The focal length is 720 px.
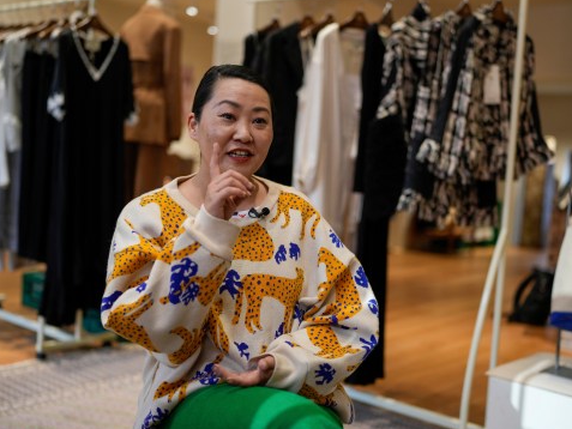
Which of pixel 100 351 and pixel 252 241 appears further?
pixel 100 351

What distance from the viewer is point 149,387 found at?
153 centimetres

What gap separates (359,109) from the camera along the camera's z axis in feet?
10.5

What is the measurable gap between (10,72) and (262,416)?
3031 millimetres

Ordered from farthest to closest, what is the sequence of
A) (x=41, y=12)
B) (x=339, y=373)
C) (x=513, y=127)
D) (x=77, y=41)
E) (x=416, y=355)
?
1. (x=41, y=12)
2. (x=416, y=355)
3. (x=77, y=41)
4. (x=513, y=127)
5. (x=339, y=373)

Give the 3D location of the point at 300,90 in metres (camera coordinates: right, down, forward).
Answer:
(0.07, -0.56, 3.23)

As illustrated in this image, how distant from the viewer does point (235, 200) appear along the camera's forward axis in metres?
1.34

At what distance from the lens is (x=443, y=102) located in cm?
283

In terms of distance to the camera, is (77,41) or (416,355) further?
(416,355)

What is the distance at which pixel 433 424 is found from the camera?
317 cm

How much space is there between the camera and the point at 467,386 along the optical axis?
2.67 metres

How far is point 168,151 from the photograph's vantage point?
4222mm

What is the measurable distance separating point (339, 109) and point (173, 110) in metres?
1.25

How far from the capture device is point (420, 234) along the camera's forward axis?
33.3 feet

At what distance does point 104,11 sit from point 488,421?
769 cm

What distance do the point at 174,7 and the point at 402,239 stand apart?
14.4 feet

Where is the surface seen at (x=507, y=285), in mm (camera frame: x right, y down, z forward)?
(2340, 753, 7532)

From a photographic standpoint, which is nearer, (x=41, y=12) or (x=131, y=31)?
(x=131, y=31)

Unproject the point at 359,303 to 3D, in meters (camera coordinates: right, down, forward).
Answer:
(0.16, 0.19, 1.56)

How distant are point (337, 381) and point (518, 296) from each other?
4481 mm

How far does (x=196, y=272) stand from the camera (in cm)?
131

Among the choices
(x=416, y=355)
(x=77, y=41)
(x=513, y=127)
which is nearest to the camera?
(x=513, y=127)

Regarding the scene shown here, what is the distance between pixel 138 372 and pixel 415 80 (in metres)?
1.97
